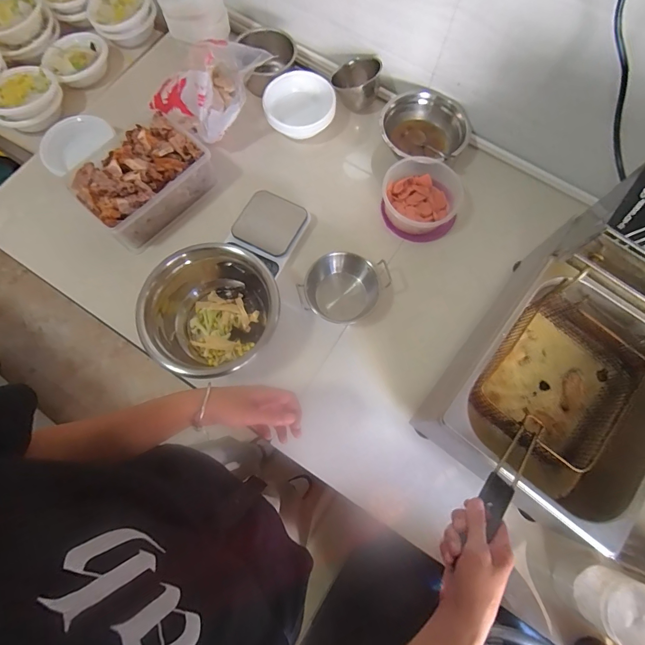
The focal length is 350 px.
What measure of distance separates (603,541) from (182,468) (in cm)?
52.6

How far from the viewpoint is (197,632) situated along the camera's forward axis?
240 millimetres

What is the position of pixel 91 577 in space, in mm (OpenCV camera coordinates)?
(-145, 160, 222)

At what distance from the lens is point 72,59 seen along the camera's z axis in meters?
0.83

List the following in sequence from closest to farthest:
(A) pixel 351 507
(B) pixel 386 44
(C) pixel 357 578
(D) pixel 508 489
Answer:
(D) pixel 508 489 < (C) pixel 357 578 < (B) pixel 386 44 < (A) pixel 351 507

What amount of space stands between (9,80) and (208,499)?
986 millimetres

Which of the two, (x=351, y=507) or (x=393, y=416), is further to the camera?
(x=351, y=507)

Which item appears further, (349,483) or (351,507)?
(351,507)

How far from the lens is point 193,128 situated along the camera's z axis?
0.79 metres

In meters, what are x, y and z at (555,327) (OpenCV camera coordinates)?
(0.395, 0.008, 0.601)

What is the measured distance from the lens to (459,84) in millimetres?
711

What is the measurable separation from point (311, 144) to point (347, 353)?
495mm

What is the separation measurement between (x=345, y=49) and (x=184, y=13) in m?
0.37

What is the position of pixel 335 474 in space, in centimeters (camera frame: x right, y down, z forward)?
(2.3, 26.4, 61.5)

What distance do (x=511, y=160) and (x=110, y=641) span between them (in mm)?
948

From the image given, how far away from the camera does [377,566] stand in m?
0.58

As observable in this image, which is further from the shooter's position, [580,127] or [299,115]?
[299,115]

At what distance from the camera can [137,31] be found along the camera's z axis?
2.803 ft

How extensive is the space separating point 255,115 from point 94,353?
1152mm

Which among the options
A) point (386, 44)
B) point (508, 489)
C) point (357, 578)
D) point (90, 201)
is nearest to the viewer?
point (508, 489)

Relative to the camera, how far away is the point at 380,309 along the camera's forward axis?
69.4cm

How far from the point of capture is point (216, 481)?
47.0 cm

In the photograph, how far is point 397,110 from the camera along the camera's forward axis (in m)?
0.79
